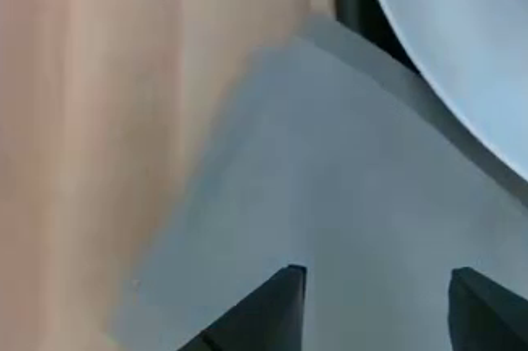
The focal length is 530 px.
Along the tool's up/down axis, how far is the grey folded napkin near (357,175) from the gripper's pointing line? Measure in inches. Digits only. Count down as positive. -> -0.2
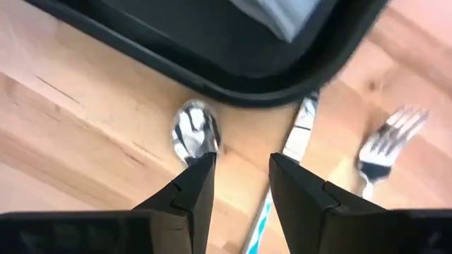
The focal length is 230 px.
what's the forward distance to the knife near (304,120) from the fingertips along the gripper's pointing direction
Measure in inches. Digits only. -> 2.8
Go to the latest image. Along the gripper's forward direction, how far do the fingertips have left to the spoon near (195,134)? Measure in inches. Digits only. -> 2.2
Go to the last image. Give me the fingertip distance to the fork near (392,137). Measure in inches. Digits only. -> 5.5
